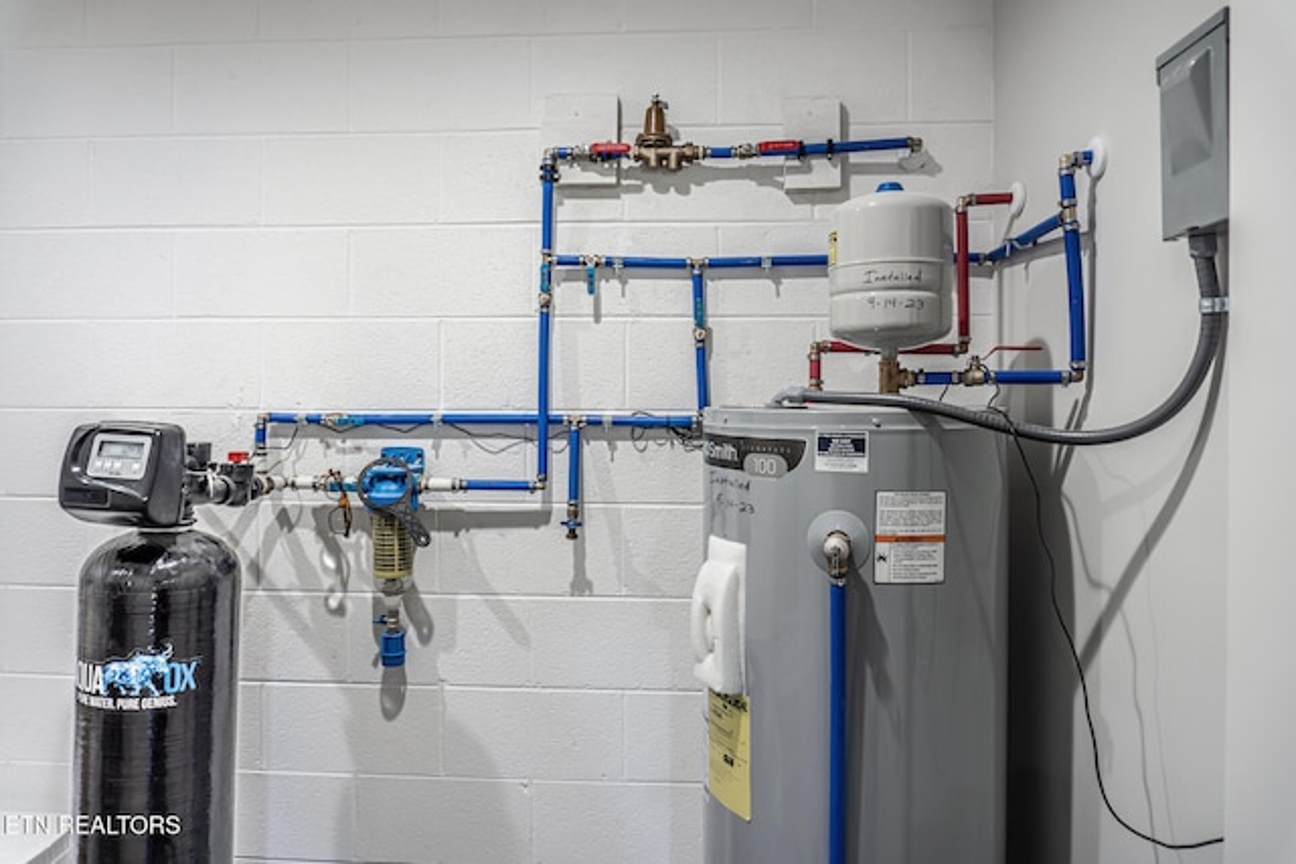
depth gap the blue pex pipe near (401, 419) vs the yellow tag on water heater near (730, 751): 1.5 feet
larger camera distance the blue pipe near (691, 262) or the gray electrical panel: the blue pipe
which farther the spot at (276, 436) vs the black electrical cable near (1082, 666): the spot at (276, 436)
the spot at (543, 646) depth value: 6.4 feet
the spot at (732, 136) depth estimate: 6.4 feet
viewer distance to the spot at (414, 83): 6.5 feet
the yellow tag on water heater near (730, 751)–the blue pex pipe near (401, 419) distance: 3.3 feet
